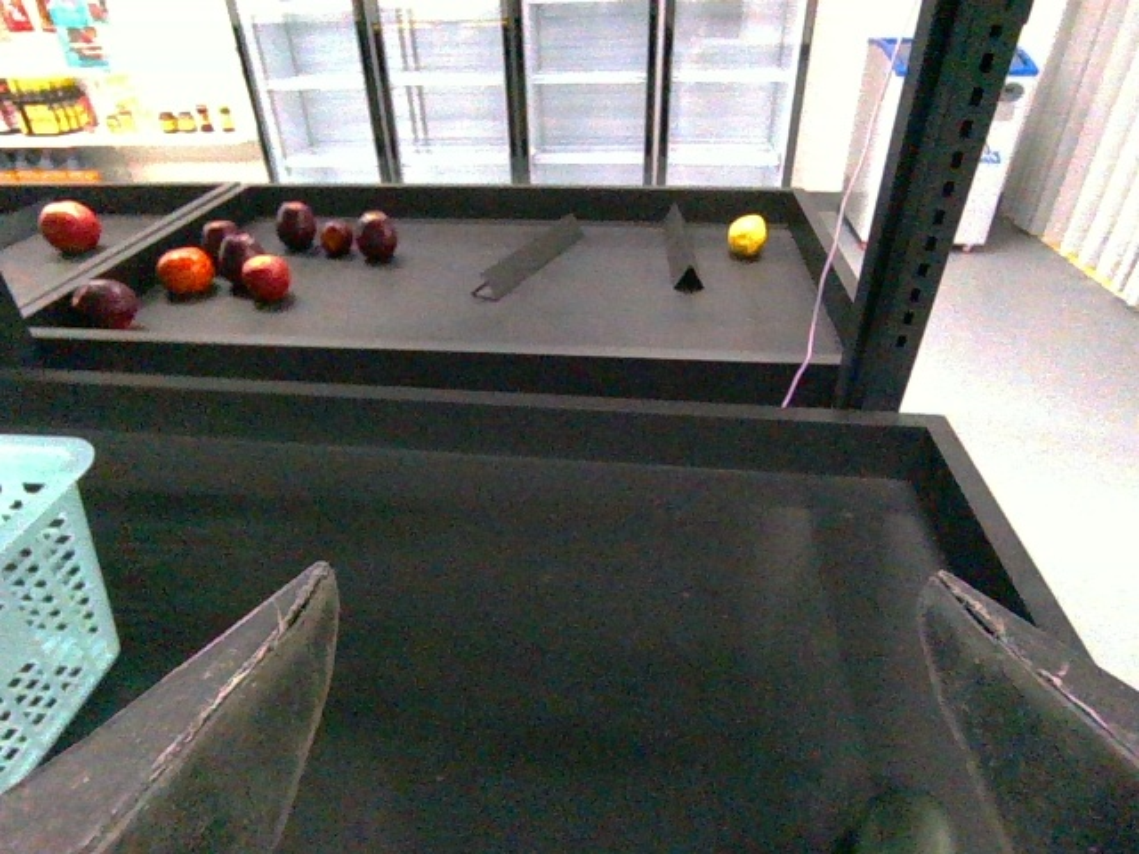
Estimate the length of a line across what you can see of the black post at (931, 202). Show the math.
True size ~ 7.5 cm
Opposite edges: (883, 186), (962, 212)
Apparent size = sqrt((962 - 883)**2 + (212 - 186)**2) = 83 px
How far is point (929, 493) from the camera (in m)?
0.710
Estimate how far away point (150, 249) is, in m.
1.308
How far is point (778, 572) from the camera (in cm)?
66.1
